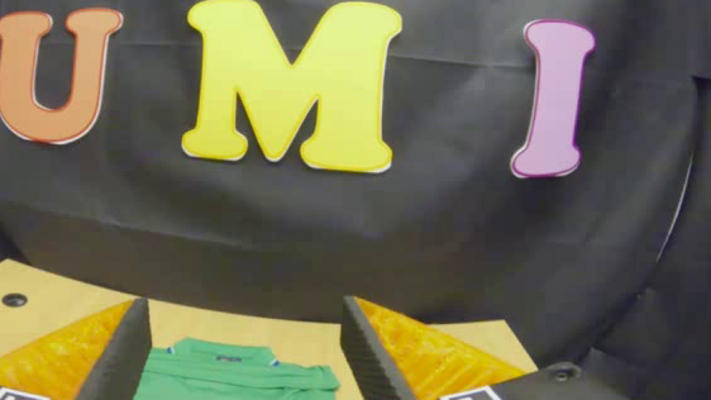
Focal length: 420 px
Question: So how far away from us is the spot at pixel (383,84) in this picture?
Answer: 25.5 inches

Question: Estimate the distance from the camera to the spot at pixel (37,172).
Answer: 24.5 inches

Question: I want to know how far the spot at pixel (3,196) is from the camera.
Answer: 24.5 inches

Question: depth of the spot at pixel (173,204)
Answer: 26.2 inches

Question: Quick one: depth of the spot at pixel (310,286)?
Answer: 29.3 inches

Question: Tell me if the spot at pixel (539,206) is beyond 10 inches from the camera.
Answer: yes

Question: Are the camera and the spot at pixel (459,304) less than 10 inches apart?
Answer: no

